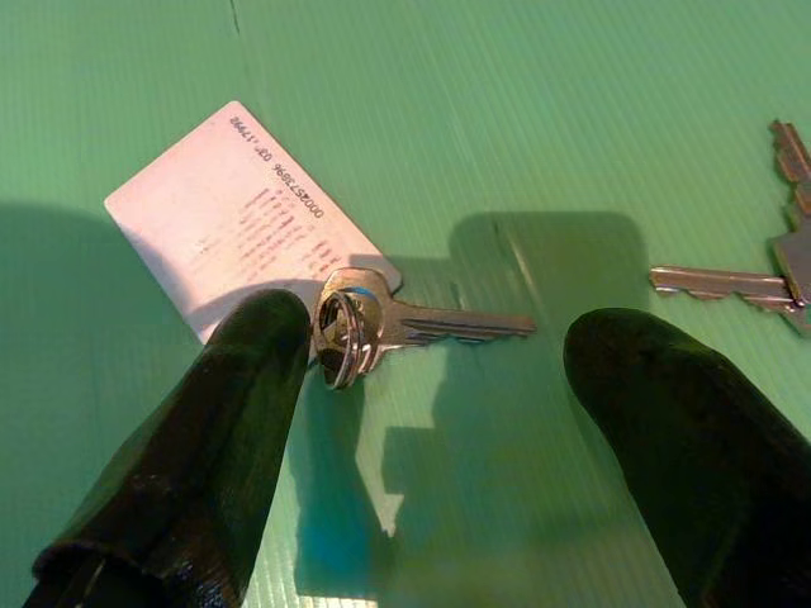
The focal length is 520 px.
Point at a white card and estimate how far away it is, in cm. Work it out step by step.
Location: (226, 221)
Opposite edges: (173, 303), (321, 189)
Apparent size = sqrt((321 - 173)^2 + (303 - 189)^2) = 187 px
Real size ≈ 4.5 cm
Depth = focal length * real size / apparent size = 520 * 4.5 / 187 = 12.5 cm
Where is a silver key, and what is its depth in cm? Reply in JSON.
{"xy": [359, 323], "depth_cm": 11.1}
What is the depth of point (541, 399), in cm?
10.9
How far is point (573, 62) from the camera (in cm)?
13.6
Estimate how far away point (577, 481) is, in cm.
10.2
